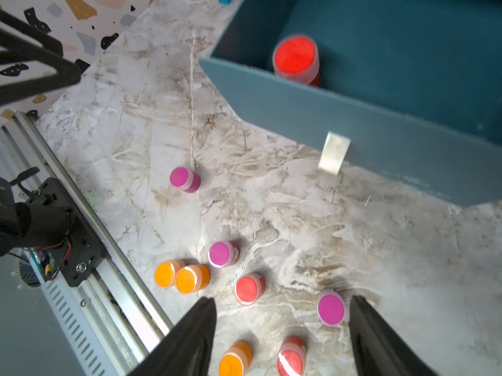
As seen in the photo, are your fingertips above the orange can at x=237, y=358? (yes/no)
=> yes
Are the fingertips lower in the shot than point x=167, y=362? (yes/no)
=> no
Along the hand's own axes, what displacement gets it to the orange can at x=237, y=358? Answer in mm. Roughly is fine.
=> 54 millimetres to the left, 193 millimetres down, 76 millimetres forward
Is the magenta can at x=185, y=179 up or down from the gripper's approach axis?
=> down
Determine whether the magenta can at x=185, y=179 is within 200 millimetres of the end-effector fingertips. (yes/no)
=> no
